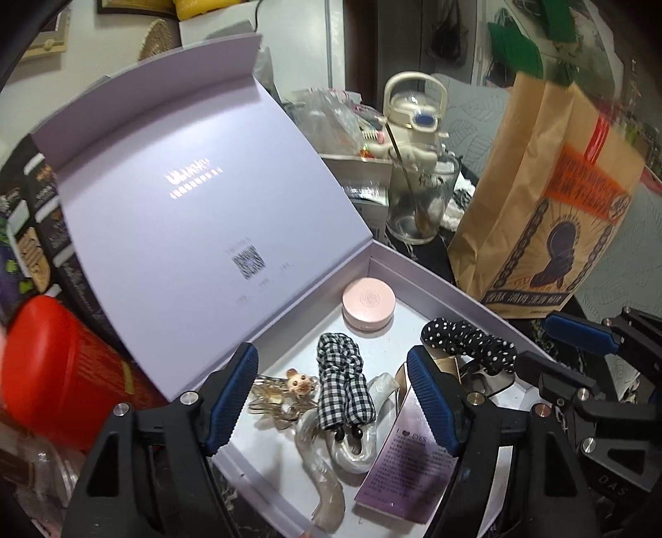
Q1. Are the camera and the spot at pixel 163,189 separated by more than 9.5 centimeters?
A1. Yes.

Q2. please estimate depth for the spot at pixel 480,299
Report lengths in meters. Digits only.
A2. 0.208

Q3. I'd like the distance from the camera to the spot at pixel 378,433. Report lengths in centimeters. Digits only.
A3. 16.6

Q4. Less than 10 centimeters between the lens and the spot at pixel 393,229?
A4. No.

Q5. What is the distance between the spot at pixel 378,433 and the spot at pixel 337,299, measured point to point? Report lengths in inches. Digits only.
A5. 5.1

